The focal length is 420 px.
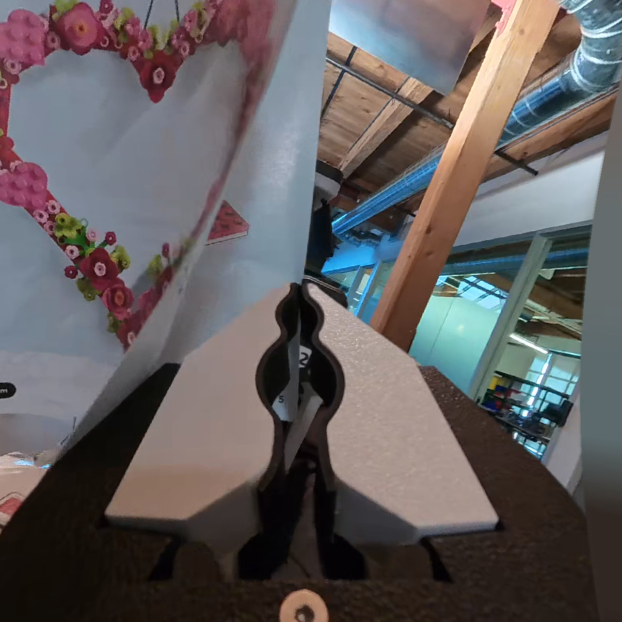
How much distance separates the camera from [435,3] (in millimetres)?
2182

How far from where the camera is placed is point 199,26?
4.99 inches

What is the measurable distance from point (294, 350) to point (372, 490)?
0.248ft

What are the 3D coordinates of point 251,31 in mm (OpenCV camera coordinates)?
(-19, -87, 134)

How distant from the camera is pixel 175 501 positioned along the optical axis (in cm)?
6.5

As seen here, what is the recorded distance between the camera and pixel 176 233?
5.37 inches

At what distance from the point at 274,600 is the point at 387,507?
23mm

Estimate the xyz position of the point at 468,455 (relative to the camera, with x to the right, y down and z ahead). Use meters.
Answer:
(0.028, 0.026, 0.074)

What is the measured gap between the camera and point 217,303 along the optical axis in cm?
14.4

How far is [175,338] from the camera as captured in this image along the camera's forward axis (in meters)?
0.141

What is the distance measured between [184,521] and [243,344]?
0.047 meters

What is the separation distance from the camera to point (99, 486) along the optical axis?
6.6 centimetres

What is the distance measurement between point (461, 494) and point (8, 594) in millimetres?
67

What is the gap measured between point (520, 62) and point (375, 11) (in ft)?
2.426

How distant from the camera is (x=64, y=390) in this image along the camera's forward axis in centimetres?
13.4

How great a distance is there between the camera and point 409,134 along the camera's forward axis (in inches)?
196.52

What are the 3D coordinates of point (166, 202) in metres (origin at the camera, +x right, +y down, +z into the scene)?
(-0.046, -0.034, 0.133)

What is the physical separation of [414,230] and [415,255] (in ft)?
0.661
